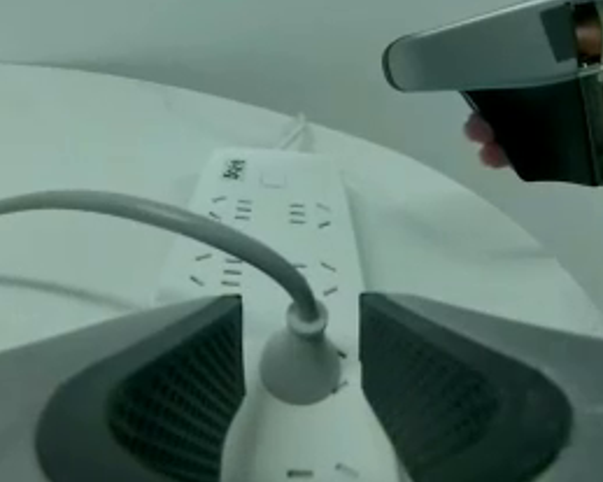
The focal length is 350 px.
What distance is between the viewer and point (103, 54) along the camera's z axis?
1.226 feet

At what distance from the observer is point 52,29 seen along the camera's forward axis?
0.34 m

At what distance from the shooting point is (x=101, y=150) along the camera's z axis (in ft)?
0.86

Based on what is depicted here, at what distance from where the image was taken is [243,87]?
1.365ft

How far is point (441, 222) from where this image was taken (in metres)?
0.25

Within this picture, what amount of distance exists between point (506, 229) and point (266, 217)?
179 millimetres

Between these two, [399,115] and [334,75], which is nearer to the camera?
[334,75]

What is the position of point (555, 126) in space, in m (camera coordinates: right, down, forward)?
(0.127, -0.048, 0.148)

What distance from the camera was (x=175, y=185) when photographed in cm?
24.6

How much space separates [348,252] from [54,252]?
0.540 ft

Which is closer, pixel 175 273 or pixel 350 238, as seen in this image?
pixel 175 273

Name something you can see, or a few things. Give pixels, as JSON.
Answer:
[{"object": "plug", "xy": [299, 357]}]

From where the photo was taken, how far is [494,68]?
0.11 metres

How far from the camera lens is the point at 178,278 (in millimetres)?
160

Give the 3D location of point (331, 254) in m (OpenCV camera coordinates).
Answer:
(0.014, 0.007, 0.172)

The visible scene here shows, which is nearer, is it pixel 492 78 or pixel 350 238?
pixel 492 78

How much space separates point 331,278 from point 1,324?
162 millimetres

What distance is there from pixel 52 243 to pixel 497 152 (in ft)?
0.83
